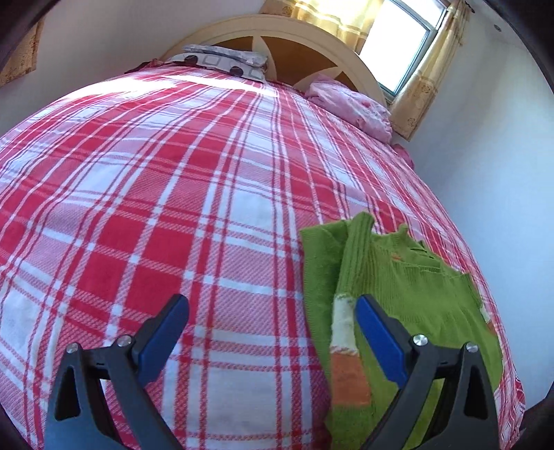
| straight-line distance pixel (269,175) to pixel (310,247) (millimetres) | 123 |
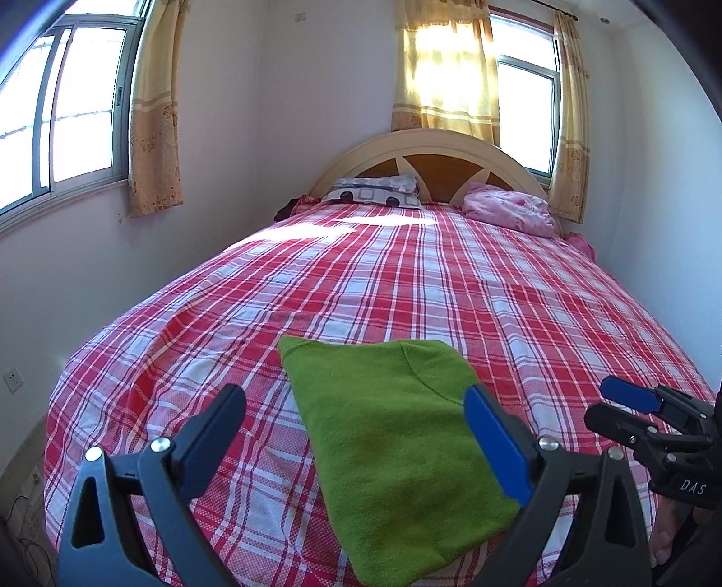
| straight-line distance pixel (377,450) to pixel (472,379) (millimetres) | 141 |
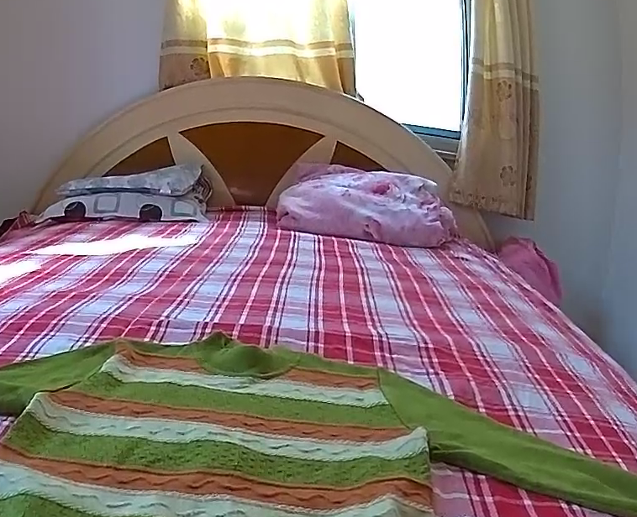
| straight-line distance pixel (514,431) to pixel (94,162) (millimetres) | 1957 |
